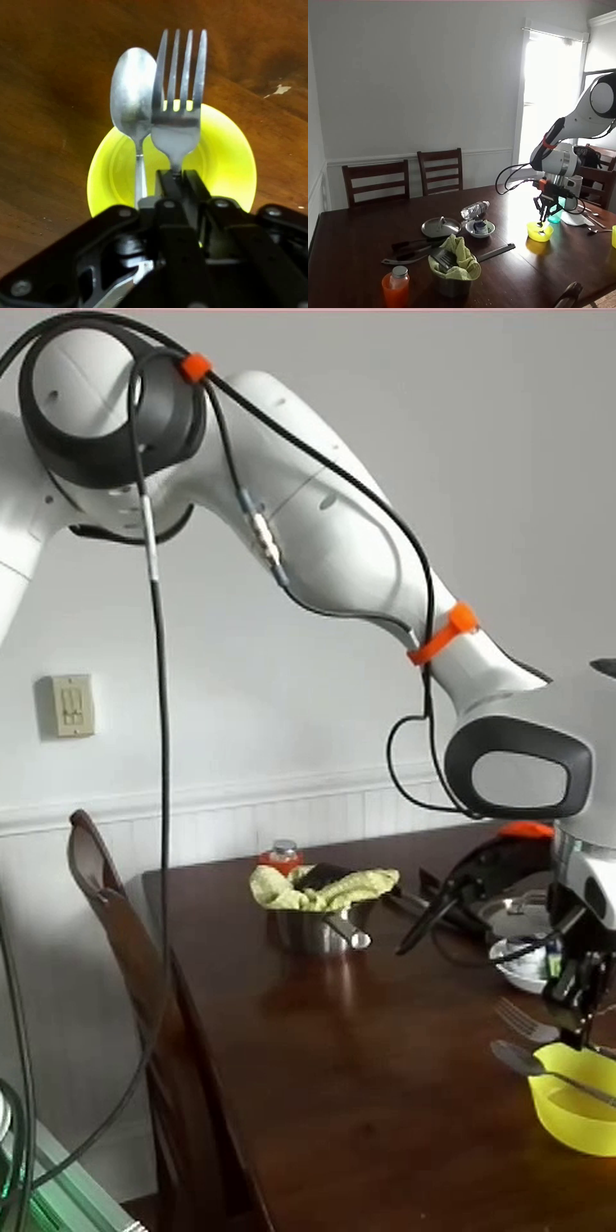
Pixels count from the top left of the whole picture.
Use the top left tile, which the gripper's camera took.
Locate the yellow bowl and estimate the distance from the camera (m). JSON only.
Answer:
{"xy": [227, 159], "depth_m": 0.262}

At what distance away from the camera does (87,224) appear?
111mm

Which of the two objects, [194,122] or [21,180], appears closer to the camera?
[194,122]

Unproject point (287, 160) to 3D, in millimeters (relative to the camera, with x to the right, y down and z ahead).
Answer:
(118, 6, 293)

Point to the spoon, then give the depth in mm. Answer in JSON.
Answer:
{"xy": [132, 89], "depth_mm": 182}

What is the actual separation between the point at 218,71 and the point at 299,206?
14.9 centimetres

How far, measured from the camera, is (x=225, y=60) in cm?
26.2

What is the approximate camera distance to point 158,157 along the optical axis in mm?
263

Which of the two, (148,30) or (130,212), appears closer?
(130,212)

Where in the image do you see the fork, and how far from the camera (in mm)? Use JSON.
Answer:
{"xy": [176, 134], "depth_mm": 177}

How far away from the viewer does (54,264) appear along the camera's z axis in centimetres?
9.0

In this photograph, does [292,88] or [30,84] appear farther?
[292,88]

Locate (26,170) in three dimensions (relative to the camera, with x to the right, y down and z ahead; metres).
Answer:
(-0.102, 0.014, 0.241)

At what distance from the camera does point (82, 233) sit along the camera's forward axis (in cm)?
10.5

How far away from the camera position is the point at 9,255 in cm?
25.1

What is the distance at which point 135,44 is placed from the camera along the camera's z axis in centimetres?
24.3

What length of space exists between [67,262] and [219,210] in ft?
0.21

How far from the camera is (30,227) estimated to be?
0.25m

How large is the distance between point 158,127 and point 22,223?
0.15 metres

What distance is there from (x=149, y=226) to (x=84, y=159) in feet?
0.47
